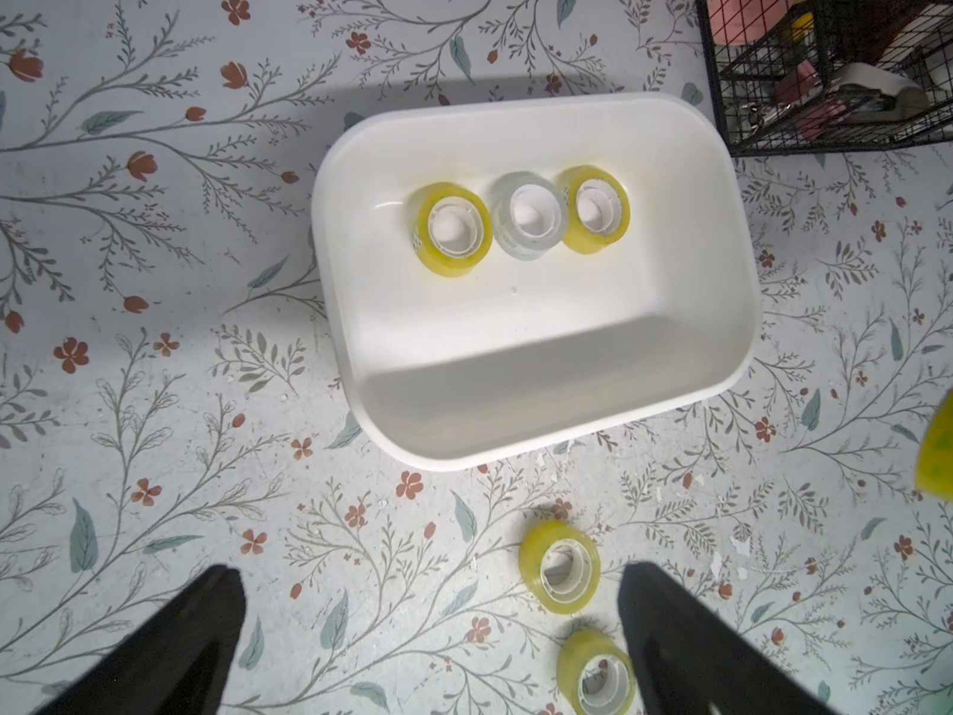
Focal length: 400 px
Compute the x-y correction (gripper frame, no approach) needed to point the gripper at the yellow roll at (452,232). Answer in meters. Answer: 0.017 m right and 0.038 m up
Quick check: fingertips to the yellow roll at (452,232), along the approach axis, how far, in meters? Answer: approximately 0.205 m
